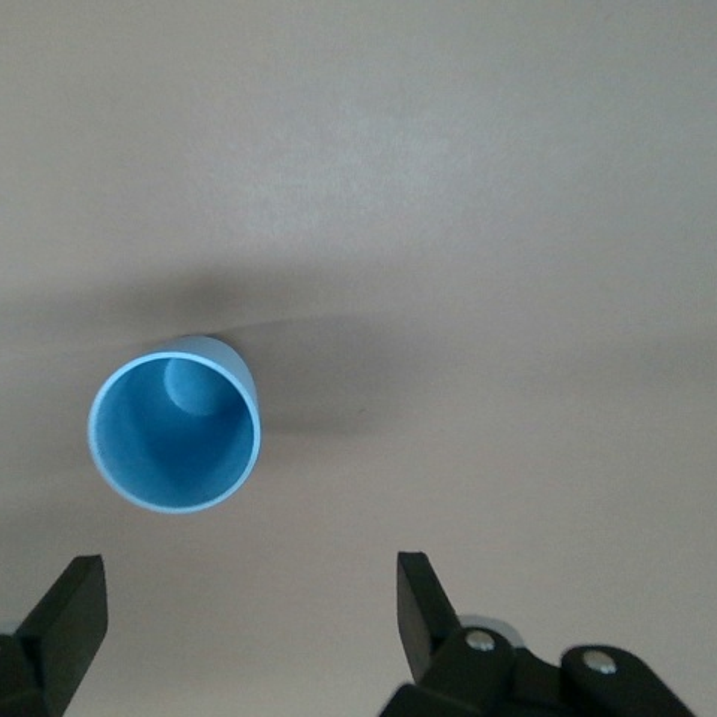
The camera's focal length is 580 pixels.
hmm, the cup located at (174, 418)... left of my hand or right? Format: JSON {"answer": "left"}
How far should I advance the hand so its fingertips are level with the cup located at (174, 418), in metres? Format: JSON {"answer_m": 0.195}
